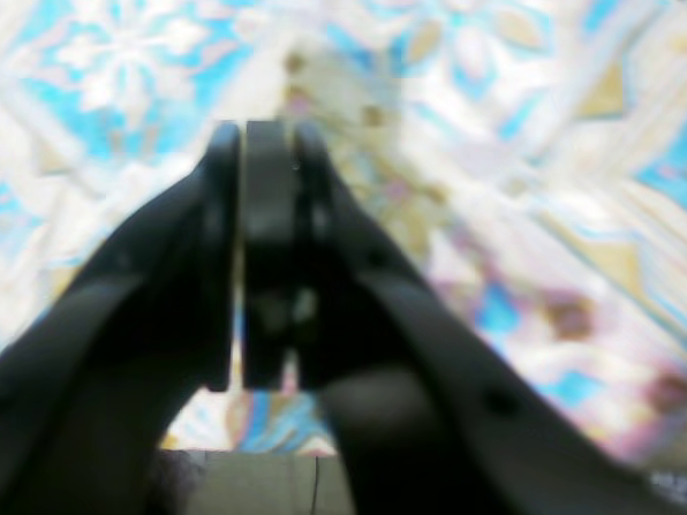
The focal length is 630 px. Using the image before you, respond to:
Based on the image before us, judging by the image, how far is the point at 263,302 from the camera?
0.09 m

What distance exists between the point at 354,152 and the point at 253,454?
116mm

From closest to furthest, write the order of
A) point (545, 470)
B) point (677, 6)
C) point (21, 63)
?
point (545, 470) → point (677, 6) → point (21, 63)

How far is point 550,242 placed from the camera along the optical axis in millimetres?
208

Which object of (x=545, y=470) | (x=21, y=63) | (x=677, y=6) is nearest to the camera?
(x=545, y=470)

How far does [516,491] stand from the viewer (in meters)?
0.06

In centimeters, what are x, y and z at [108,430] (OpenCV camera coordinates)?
(-2.8, 2.0, 7.3)

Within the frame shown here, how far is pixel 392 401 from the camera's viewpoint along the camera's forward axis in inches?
3.06

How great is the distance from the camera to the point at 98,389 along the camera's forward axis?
6.9 centimetres

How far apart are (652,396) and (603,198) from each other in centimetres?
6.2

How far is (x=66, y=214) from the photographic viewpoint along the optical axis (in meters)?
0.23

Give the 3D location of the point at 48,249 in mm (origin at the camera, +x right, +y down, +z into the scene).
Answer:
(-117, -3, 237)

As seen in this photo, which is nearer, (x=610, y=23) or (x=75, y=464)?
(x=75, y=464)

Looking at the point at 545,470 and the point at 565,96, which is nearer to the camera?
the point at 545,470

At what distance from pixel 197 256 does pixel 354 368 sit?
0.089ft

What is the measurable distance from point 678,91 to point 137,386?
186 millimetres

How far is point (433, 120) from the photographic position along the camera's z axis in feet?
0.69

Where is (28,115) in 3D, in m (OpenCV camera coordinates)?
(-0.126, -0.056, 0.233)

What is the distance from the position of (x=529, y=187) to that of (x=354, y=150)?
0.188 ft

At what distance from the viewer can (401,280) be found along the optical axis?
0.08 m

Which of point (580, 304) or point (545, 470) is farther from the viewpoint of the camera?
point (580, 304)

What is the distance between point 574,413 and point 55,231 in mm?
196

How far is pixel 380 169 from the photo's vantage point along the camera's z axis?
0.703 ft
